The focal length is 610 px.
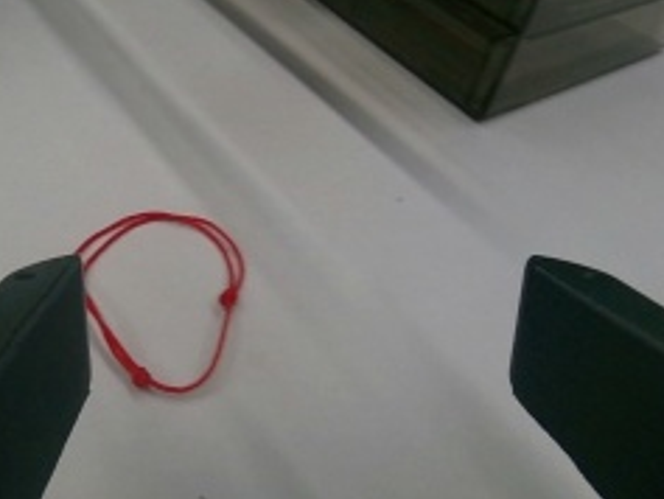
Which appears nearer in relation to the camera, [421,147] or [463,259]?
[463,259]

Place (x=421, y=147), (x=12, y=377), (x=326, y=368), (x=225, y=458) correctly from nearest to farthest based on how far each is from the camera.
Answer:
(x=12, y=377)
(x=225, y=458)
(x=326, y=368)
(x=421, y=147)

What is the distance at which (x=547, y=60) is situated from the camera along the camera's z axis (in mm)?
246

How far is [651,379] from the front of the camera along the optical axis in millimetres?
78

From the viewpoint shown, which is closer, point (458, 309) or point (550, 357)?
point (550, 357)

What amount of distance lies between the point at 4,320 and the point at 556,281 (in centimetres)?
7.5

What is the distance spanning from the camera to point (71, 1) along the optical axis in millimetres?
259

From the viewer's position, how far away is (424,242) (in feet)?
0.649

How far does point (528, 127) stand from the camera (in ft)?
0.828

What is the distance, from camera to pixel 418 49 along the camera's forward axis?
256 millimetres

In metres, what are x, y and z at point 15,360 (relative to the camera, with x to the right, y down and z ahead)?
(-0.036, 0.013, 0.065)

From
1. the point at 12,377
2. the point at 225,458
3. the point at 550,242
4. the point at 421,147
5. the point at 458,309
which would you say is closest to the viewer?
the point at 12,377

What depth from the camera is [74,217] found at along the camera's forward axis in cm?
17.6

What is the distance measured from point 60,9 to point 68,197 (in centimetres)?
12.0

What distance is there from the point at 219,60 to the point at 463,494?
0.606ft

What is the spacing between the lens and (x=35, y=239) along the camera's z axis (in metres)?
0.167

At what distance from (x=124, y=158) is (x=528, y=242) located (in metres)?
0.135

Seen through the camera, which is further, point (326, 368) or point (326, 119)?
point (326, 119)

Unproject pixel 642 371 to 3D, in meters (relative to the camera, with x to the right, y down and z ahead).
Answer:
(0.037, 0.015, 0.079)

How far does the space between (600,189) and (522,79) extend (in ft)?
0.165

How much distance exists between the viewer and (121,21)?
0.835ft

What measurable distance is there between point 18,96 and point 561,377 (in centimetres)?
20.2

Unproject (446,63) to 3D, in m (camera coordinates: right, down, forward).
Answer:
(0.044, -0.073, 0.248)
